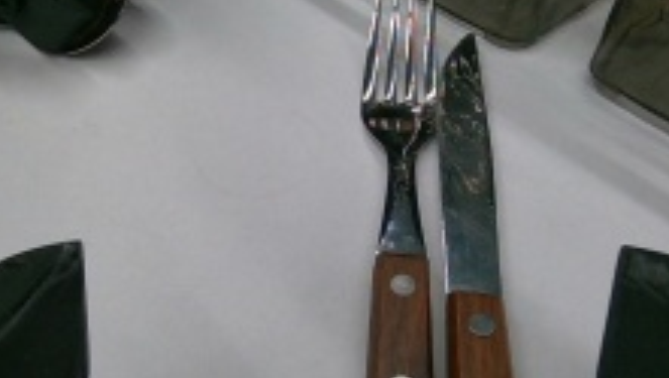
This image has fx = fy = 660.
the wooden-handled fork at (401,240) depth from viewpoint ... 16.9 centimetres
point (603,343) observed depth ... 9.8 centimetres
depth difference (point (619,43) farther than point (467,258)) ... 3.8 centimetres
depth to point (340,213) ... 18.1 centimetres
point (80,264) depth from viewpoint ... 8.6 centimetres
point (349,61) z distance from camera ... 22.7 centimetres
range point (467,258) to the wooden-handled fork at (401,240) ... 1.7 centimetres
